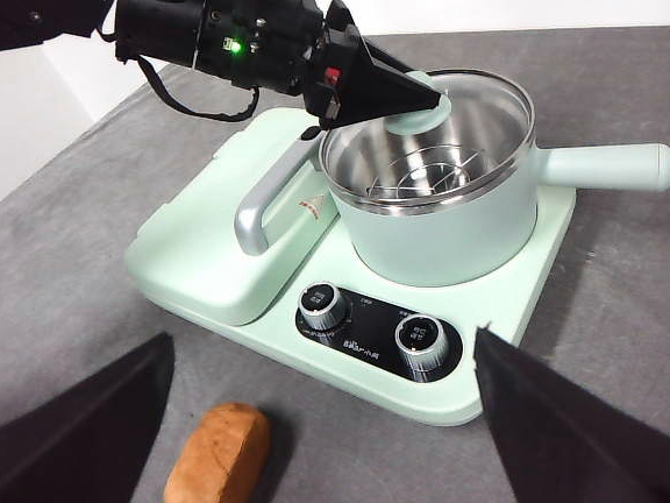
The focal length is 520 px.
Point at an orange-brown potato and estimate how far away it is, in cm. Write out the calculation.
Location: (219, 452)
Endpoints: (185, 444), (259, 477)
Span in pixels = √((259 − 185)² + (477 − 444)²) = 81 px
Physical span ≈ 5.8 cm
Distance from the camera = focal length × physical span / span in pixels = 520 × 5.8 / 81 = 37.2 cm
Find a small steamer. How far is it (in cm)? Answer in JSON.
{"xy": [442, 236], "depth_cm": 35.6}
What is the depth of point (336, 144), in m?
0.42
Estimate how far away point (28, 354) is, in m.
0.57
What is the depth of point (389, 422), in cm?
38.9
